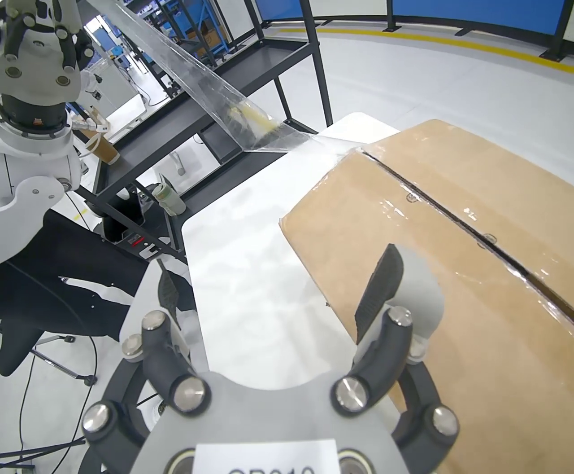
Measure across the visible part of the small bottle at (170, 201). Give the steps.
Actual size: about 14.2 cm
Opposite edges: (157, 185), (180, 214)
Size in the image = sqrt((180 - 157)^2 + (214 - 185)^2) = 37 px
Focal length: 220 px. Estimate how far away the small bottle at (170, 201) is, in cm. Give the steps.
Distance = focal length * actual size / size in the image = 220 * 14.2 / 37 = 84.4 cm
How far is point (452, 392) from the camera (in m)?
0.136
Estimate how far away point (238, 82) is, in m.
0.640
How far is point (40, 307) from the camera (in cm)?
58.2
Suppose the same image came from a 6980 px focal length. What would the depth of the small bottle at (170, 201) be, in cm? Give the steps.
Distance = focal length * actual size / size in the image = 6980 * 14.2 / 37 = 2678.8 cm
